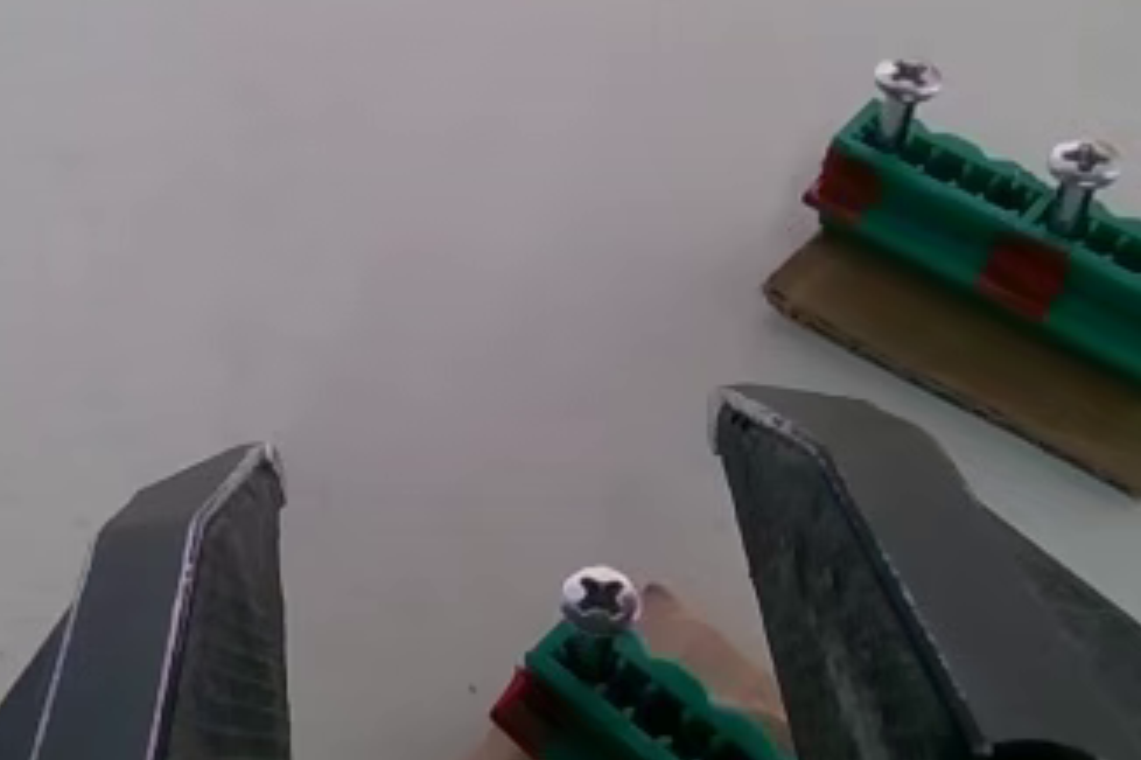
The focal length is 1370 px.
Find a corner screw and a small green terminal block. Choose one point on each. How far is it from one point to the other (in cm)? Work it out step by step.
Corner screw: pixel (600, 600), depth ≈ 11.6 cm
Small green terminal block: pixel (1107, 285), depth ≈ 13.4 cm
Gap across the image ≈ 6.0 cm
Depth gap = 13.4 − 11.6 = 1.8 cm
Total distance = √(gap across the image² + depth gap²) = √(6.0² + 1.8²) = 6.3 cm
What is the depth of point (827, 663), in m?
0.080
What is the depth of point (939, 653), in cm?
6.5
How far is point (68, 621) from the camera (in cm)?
7.5
